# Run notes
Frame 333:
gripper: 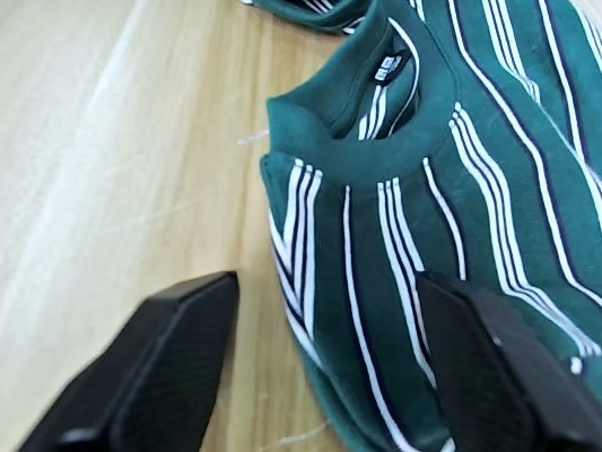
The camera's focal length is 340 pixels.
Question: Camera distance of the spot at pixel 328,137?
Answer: 14.3 centimetres

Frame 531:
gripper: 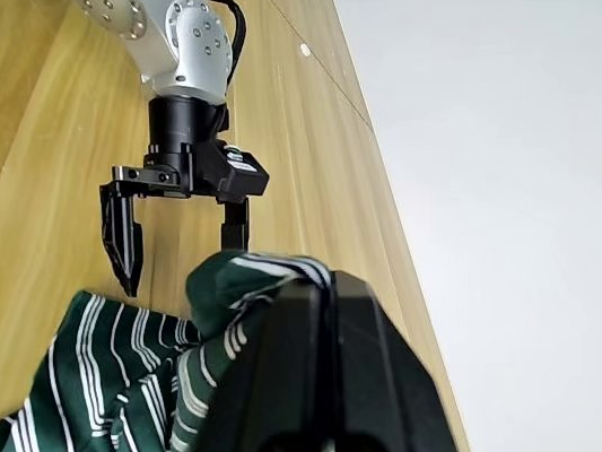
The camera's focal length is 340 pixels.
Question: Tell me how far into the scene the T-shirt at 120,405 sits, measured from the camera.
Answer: 21.5 centimetres

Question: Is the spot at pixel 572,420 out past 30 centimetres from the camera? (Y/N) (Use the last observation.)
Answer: Y

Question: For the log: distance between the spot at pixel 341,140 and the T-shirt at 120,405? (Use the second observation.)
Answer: 64.2 centimetres

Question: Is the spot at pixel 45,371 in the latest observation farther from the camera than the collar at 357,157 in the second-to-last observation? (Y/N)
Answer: Y

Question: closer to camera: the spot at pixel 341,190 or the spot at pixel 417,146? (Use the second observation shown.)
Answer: the spot at pixel 341,190

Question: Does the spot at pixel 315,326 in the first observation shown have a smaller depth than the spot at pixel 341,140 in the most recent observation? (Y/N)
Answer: Y

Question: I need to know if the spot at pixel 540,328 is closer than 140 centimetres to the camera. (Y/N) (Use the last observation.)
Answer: Y

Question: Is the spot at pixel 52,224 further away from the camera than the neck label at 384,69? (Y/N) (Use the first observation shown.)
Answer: N

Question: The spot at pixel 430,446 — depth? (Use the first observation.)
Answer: 8.2 centimetres

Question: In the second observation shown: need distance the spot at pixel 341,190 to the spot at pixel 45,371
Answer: 51.2 centimetres

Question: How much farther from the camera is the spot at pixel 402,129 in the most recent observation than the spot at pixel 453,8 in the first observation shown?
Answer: 64.9 centimetres

